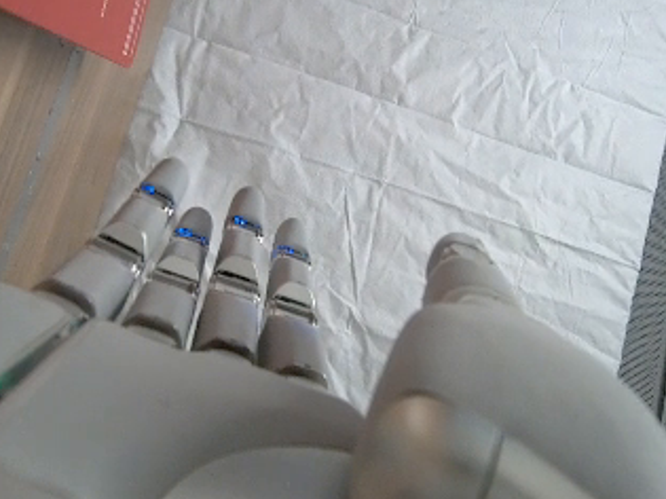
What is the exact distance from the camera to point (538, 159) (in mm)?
778

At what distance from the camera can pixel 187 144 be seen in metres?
0.614

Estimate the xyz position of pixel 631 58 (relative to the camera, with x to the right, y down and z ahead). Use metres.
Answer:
(0.506, -0.304, 0.841)

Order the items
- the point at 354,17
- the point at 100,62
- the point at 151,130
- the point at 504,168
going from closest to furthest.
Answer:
1. the point at 100,62
2. the point at 151,130
3. the point at 354,17
4. the point at 504,168

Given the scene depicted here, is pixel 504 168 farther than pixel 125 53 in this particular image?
Yes

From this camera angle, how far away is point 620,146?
2.707ft

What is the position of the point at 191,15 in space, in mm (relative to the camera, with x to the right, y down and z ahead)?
(-198, -299, 629)

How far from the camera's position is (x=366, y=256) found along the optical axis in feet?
2.240

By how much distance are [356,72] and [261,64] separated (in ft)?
0.464

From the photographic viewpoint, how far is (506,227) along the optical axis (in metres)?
0.755

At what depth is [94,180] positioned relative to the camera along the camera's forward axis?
49.4cm

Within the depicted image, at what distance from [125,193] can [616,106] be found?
79.6 centimetres

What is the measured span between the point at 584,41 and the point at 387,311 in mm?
544

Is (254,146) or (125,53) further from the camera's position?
(254,146)

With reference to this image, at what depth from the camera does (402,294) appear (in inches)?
27.45

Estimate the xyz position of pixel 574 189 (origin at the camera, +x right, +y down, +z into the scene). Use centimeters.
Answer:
(38.8, -9.2, 79.6)

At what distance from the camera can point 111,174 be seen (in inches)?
22.30

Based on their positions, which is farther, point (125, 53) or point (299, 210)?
point (299, 210)

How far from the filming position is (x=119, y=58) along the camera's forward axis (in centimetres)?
31.7

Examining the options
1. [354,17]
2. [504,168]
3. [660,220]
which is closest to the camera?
[354,17]

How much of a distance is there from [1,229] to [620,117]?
2.959 feet

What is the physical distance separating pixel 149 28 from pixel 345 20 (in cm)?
29.2

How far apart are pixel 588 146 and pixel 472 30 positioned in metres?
0.265
